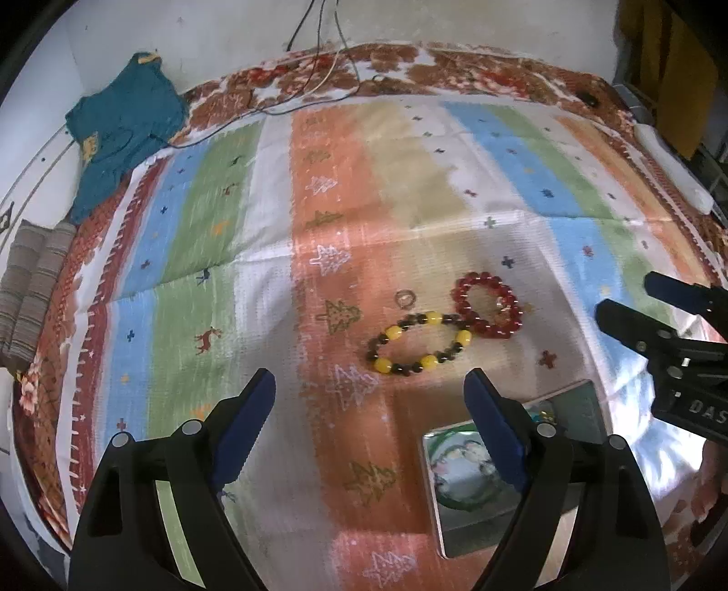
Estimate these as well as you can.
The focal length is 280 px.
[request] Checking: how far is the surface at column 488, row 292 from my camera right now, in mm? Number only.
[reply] 269
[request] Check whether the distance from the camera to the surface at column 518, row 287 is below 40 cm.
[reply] Yes.
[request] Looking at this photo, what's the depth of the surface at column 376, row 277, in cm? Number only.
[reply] 28.2
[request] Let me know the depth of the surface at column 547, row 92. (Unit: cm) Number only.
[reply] 55.6
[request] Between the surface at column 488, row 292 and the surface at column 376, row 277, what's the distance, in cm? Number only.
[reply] 11.7
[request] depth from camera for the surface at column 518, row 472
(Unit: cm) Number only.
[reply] 6.2
